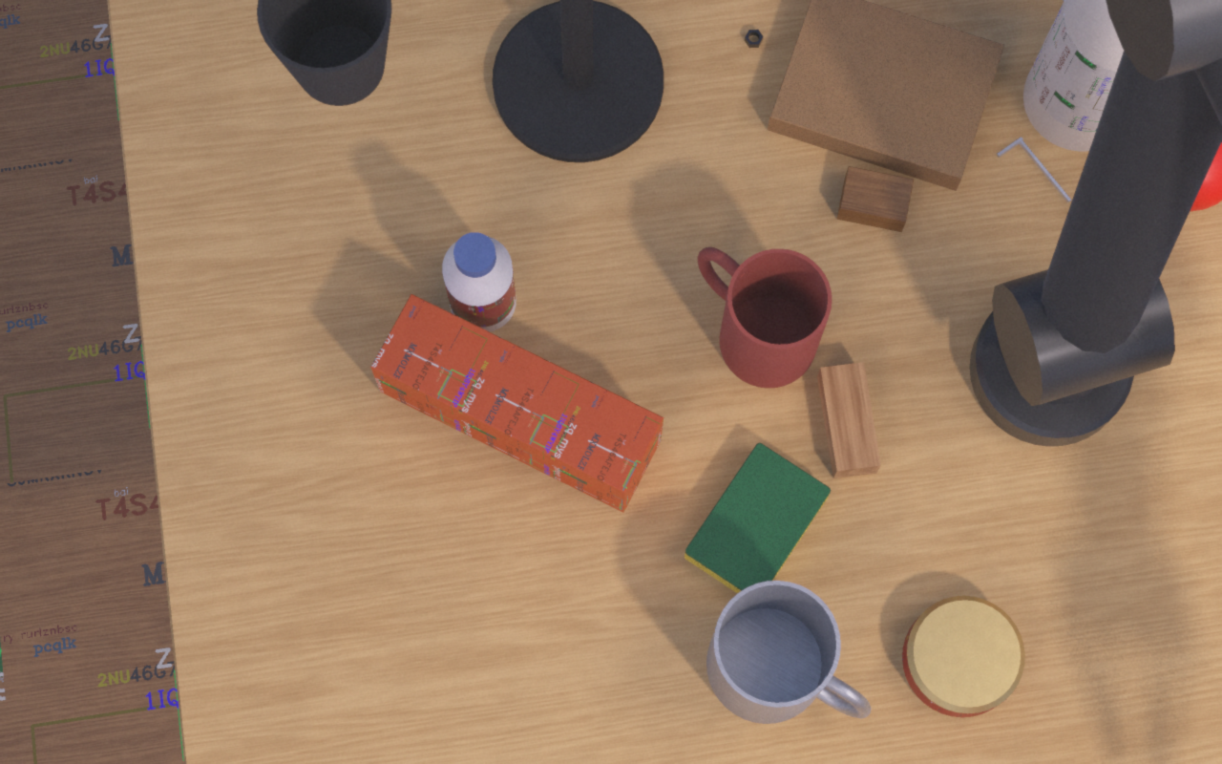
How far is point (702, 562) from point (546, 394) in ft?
0.55

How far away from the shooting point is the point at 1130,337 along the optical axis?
4.888ft

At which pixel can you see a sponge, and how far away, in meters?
(757, 520), 1.594 meters

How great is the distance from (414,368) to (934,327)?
15.73 inches

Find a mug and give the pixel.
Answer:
[769,312]

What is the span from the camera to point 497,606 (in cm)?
160.2

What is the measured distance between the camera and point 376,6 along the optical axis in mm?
1389

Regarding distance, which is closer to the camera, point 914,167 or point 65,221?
point 914,167

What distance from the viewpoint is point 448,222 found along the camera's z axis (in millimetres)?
1679

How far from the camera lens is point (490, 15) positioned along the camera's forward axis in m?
1.72

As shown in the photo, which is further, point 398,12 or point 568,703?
point 398,12

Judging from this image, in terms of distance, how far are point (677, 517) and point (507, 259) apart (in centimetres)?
23.1

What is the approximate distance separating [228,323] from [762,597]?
0.46 metres

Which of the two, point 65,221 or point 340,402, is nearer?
point 340,402

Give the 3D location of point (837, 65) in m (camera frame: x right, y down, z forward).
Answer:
(0.176, -0.245, 1.683)

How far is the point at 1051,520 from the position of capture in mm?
1621

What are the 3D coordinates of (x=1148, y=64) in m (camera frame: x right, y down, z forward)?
(0.278, -0.164, 1.125)

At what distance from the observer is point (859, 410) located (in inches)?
63.57

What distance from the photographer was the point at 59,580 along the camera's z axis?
2.42 m
